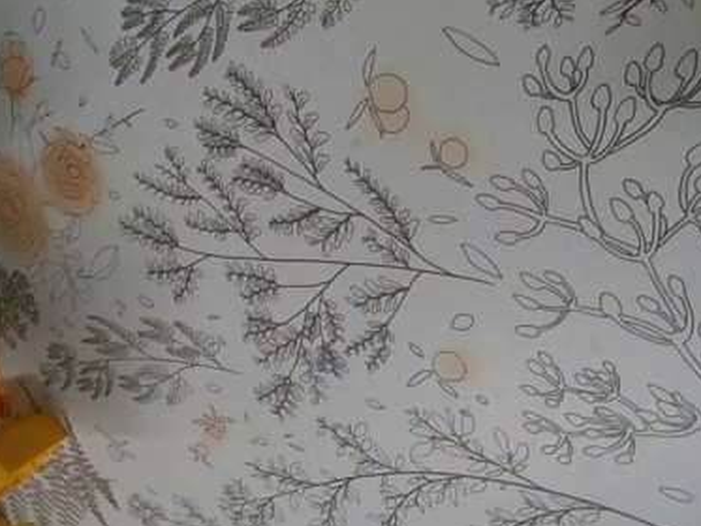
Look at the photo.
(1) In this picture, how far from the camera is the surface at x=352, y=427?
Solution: 8.5 inches
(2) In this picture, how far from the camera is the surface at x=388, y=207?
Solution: 7.2 inches
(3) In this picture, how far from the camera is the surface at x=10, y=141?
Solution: 9.8 inches
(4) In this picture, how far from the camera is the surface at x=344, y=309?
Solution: 7.9 inches
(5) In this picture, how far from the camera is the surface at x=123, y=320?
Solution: 9.9 inches
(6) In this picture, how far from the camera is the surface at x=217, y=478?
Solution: 10.1 inches
